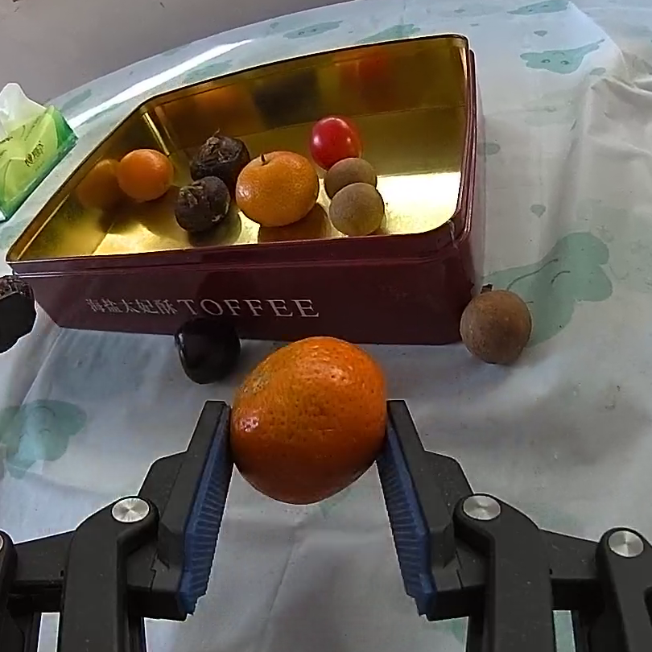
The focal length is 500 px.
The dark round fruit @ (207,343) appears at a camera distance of 18.7cm.
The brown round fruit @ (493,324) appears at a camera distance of 14.9cm.
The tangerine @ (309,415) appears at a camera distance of 10.2cm.
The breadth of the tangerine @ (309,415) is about 3.5cm.
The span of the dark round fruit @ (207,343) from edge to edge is 2.4cm.
